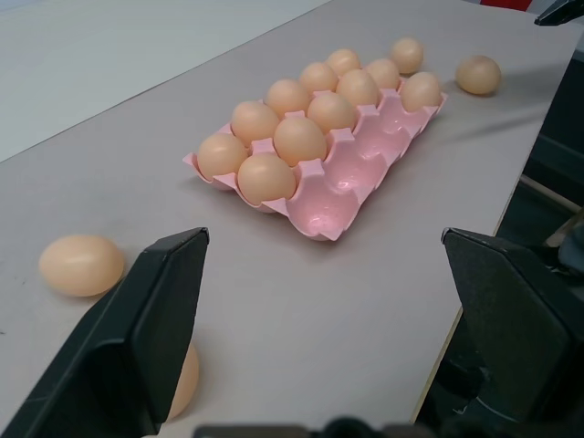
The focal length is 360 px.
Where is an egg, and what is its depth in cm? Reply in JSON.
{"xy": [79, 265], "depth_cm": 20.1}
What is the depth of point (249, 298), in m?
0.223
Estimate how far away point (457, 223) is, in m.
0.269
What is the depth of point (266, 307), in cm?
21.9
